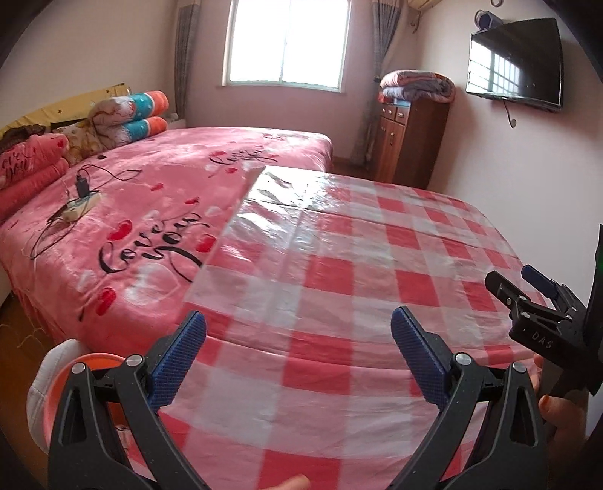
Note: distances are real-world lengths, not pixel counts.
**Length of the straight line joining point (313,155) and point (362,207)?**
around 69.5 cm

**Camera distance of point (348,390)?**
around 15.9 cm

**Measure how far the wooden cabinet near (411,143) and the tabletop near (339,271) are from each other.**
around 154.7 cm

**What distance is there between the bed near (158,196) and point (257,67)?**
around 247.8 cm

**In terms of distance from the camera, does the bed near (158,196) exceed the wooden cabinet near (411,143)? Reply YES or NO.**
NO

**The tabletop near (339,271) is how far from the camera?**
around 26.8 cm

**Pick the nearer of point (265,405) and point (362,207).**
point (265,405)

